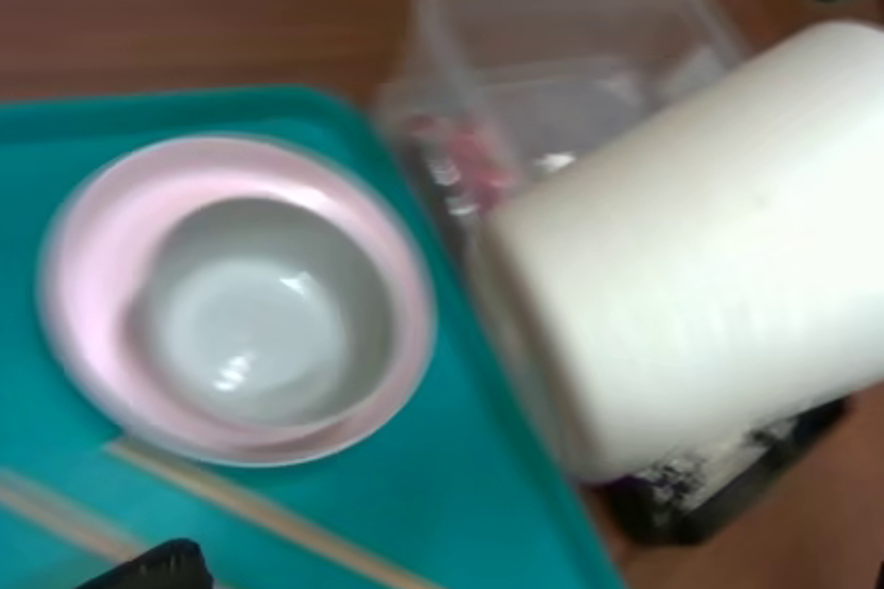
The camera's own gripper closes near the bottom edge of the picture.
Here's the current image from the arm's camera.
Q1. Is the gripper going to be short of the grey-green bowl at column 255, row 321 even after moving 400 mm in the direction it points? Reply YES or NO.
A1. NO

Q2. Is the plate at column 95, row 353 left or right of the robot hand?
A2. left

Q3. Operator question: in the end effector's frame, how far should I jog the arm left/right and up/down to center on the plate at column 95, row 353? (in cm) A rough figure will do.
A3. left by 20, down by 7

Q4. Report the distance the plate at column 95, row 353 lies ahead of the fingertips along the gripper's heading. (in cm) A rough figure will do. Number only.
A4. 20

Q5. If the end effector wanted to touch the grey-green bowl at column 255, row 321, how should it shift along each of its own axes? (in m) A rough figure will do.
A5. left by 0.15, down by 0.08, forward by 0.26

